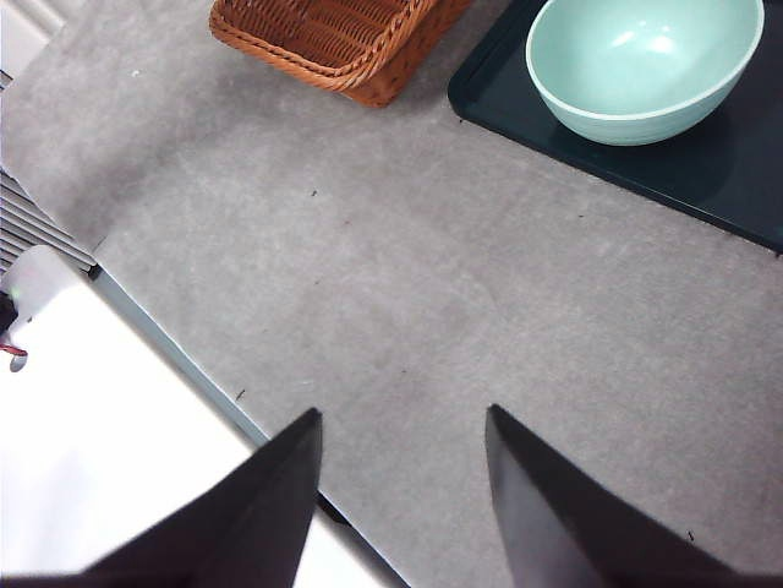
Prompt: Looking at this frame, how far are the fingertips from the teal bowl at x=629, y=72? Reply in plain English.
Response: The distance separating the teal bowl from the fingertips is 13 inches.

